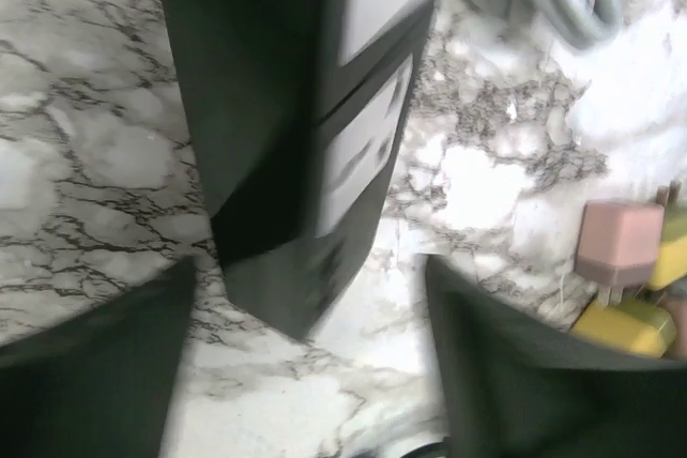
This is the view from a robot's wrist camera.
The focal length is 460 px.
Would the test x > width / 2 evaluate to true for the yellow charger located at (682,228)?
Yes.
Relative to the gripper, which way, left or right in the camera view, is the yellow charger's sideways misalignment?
Right.
